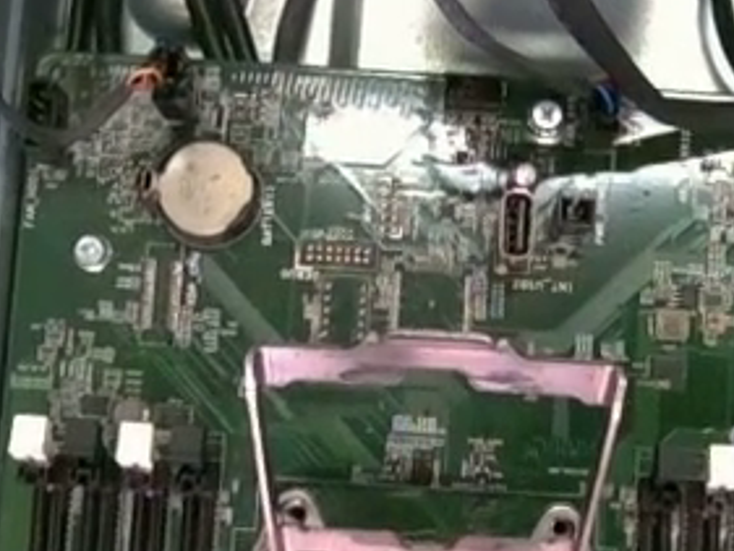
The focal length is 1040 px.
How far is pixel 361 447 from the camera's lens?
8.56 inches

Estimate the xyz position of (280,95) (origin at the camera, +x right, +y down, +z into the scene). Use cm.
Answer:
(-1.8, -3.9, 23.3)

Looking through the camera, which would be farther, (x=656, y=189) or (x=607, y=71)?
(x=656, y=189)

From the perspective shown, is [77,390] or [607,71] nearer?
[607,71]

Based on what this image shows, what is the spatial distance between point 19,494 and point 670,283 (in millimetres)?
144

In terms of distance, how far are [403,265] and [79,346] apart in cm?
7.1

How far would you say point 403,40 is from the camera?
0.818 feet

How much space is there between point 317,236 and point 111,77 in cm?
5.7

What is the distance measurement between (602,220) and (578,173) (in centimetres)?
1.2

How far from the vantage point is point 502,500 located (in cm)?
21.4

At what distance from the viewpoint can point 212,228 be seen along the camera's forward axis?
0.22 metres

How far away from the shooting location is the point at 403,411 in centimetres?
21.8

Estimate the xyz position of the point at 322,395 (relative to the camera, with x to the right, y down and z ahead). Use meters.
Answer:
(-0.009, 0.026, 0.220)

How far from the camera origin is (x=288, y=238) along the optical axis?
22.7 centimetres

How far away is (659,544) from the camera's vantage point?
0.21 metres

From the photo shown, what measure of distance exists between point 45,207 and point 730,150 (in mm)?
149

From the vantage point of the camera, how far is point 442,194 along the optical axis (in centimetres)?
22.7

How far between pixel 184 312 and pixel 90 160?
0.129 ft

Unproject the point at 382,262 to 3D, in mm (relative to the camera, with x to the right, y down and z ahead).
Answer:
(4, -3, 225)

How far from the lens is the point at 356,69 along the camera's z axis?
0.25 meters
